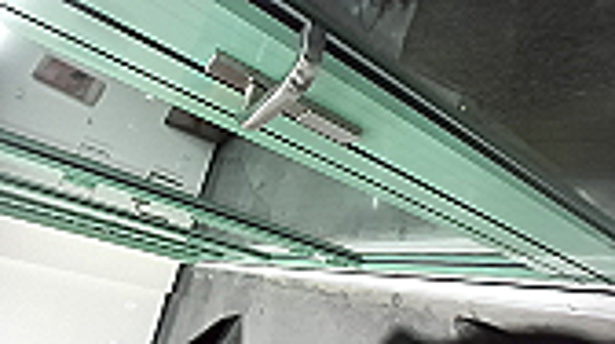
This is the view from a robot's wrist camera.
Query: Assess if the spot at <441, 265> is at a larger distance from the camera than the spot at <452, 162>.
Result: yep
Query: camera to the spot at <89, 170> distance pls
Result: 107 cm
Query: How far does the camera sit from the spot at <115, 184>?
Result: 111 cm
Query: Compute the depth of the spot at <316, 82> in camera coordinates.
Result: 35 cm
